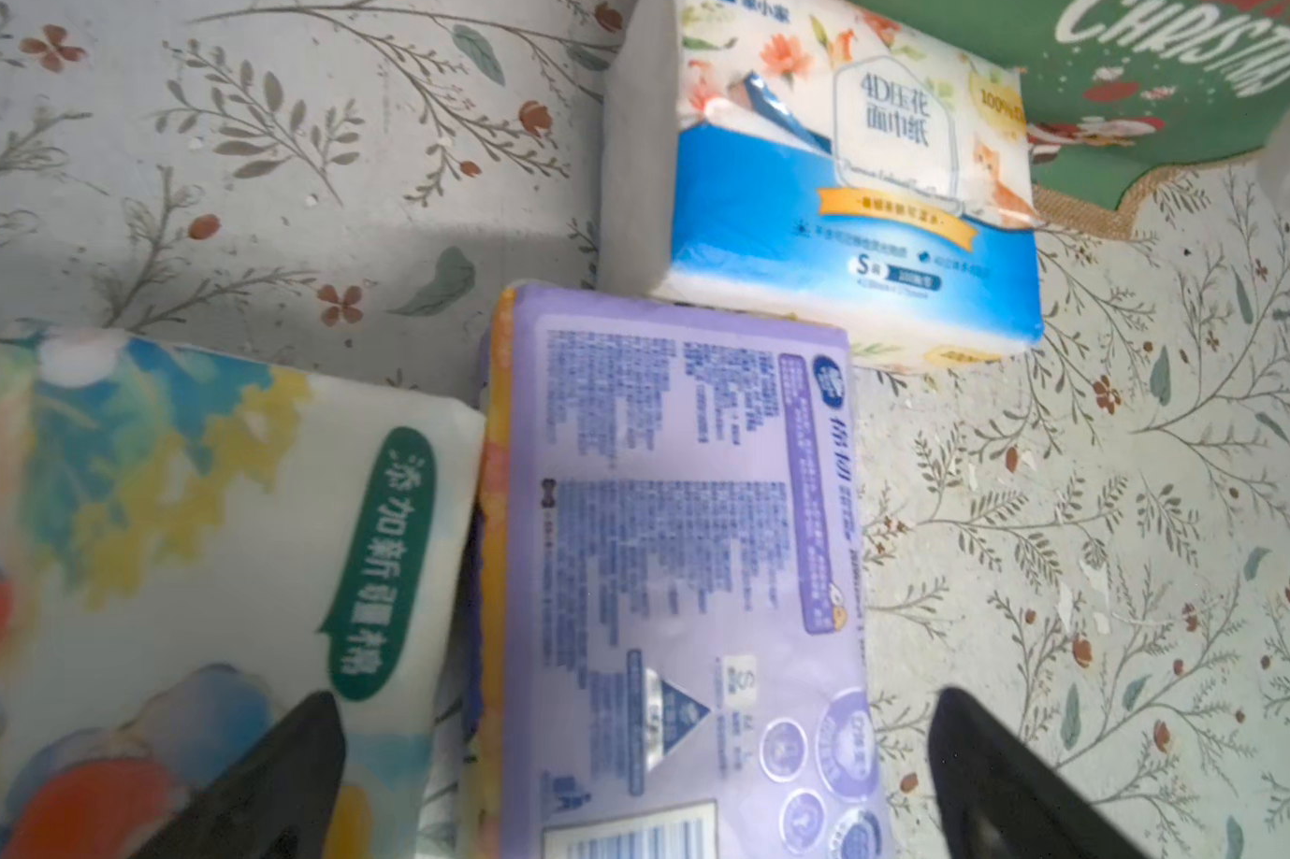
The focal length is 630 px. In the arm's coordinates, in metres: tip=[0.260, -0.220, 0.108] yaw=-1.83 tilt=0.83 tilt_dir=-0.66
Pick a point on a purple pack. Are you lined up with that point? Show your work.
Purple pack: at (673, 770)
Where the gripper would land if lowered vertically: (564, 680)
Error right in the picture ≈ 0.023 m
Error up in the picture ≈ -0.018 m
Picture right, in the arm's axes = (cos(yaw), sin(yaw)) = (cos(-1.83), sin(-1.83)) = (-0.256, -0.967)
Picture up, in the arm's axes = (-sin(yaw), cos(yaw)) = (0.967, -0.256)
Move = error right · picture right + error up · picture up = 0.023 · (-0.256, -0.967) + (-0.018) · (0.967, -0.256) = (-0.023, -0.018) m
New position = tip + move = (0.260, -0.220) + (-0.023, -0.018) = (0.237, -0.238) m
Length of the move = √((-0.023)² + (-0.018)²) = 0.029 m
Lined up (within 0.02 m)? 0.029 ≥ 0.02, so no
